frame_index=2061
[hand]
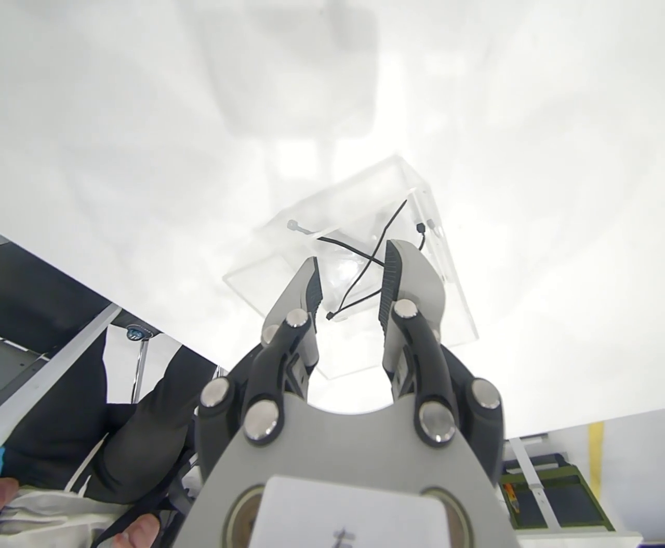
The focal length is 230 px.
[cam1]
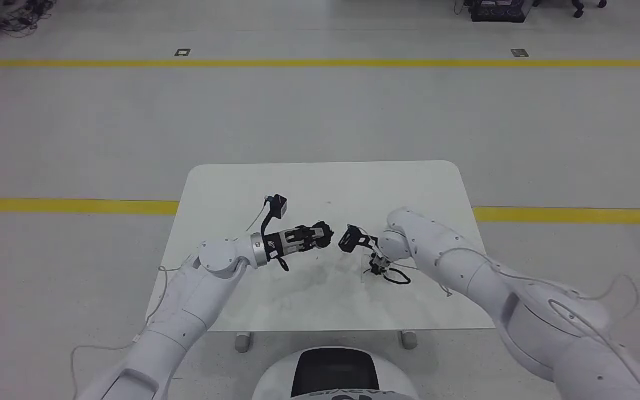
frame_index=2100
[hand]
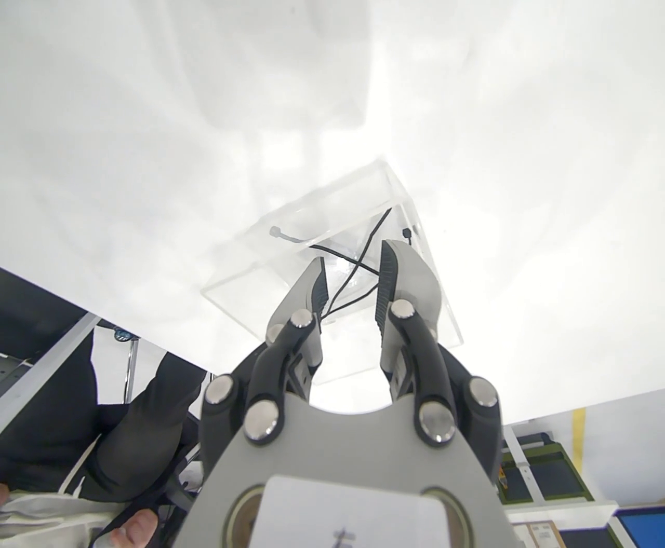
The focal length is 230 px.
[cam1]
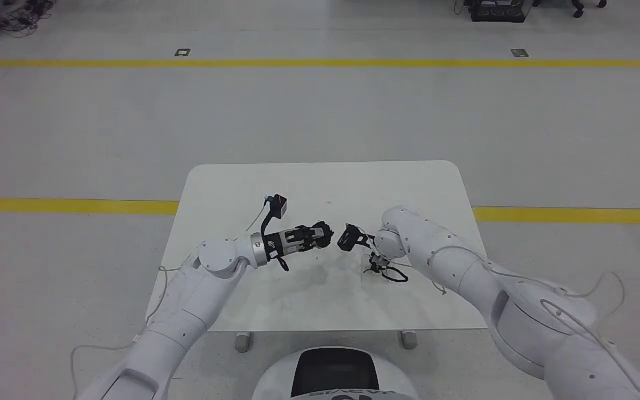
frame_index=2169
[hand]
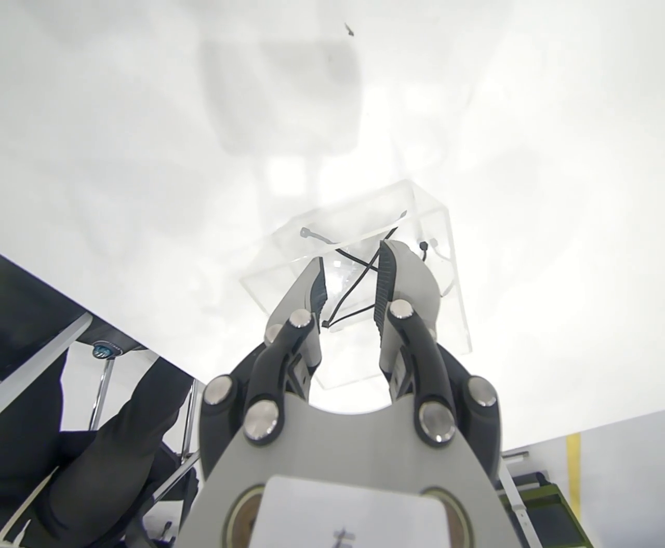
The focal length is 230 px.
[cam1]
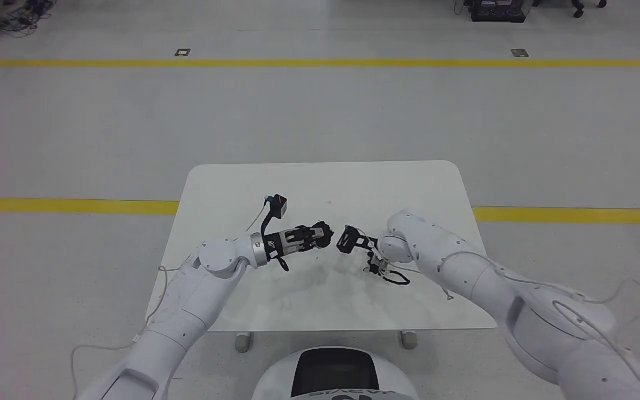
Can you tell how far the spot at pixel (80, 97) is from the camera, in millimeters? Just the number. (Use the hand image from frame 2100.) 91
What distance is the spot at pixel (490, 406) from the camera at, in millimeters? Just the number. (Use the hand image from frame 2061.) 63
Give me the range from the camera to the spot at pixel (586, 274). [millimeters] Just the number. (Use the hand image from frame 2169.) 157
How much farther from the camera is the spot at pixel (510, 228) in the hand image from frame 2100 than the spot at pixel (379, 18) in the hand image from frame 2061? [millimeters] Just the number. 45
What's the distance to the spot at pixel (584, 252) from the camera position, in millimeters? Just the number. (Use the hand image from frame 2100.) 140
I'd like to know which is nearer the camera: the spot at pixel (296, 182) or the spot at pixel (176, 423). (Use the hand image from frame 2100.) spot at pixel (296, 182)
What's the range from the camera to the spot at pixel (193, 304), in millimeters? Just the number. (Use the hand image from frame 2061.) 169
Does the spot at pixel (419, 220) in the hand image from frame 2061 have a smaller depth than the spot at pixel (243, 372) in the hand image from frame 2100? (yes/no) no
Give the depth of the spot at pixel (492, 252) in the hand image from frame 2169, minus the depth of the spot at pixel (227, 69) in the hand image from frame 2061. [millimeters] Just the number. 53
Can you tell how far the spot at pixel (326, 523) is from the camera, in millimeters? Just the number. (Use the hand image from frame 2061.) 43
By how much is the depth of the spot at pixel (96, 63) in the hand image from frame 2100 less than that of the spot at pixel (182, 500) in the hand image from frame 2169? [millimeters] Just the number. 744
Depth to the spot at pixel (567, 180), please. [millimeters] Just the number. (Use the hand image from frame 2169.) 125
